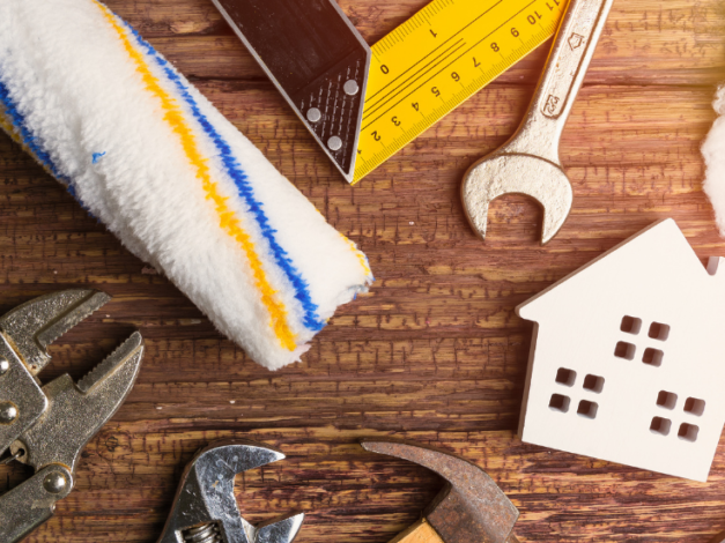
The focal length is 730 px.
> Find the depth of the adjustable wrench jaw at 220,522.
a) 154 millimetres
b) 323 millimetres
b
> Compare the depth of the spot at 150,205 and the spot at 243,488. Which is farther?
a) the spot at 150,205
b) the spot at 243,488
b
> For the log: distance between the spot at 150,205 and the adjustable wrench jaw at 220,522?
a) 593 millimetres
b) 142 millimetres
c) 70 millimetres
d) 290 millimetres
b
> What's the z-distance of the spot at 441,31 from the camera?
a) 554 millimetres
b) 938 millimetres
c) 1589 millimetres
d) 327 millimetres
d
